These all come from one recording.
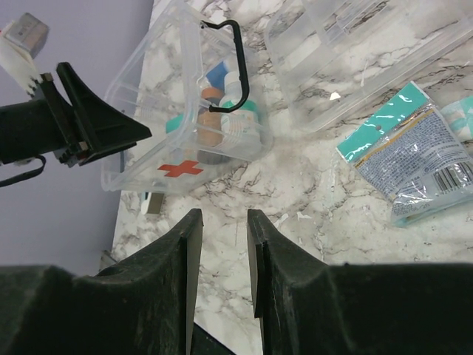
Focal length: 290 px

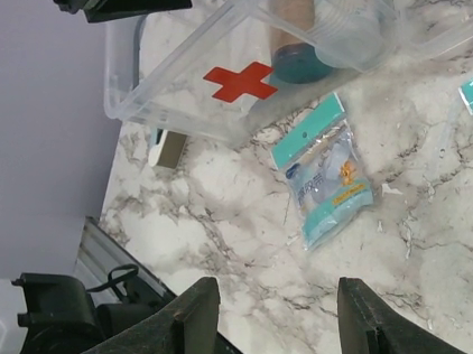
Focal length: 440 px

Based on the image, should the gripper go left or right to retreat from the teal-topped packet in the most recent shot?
left
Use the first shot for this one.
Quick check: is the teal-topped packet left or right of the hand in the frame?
right
